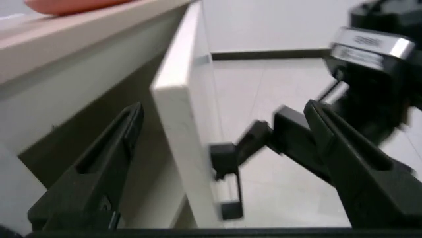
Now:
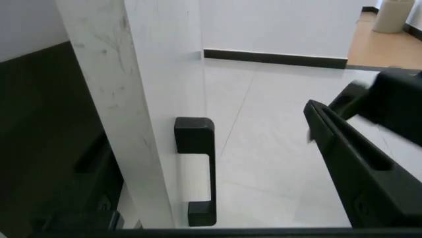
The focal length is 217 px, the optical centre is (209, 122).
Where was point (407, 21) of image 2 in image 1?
out of view
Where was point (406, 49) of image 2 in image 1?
out of view
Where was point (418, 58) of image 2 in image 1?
out of view
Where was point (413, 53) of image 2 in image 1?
out of view
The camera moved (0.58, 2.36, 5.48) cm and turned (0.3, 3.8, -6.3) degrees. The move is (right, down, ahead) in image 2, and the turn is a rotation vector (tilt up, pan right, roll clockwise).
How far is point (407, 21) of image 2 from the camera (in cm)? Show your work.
Match in image 1: out of view, so can't triangulate
Depth ≈ 210.4 cm
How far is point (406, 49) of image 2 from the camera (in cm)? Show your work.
Match in image 1: out of view, so can't triangulate
Depth ≈ 181.7 cm
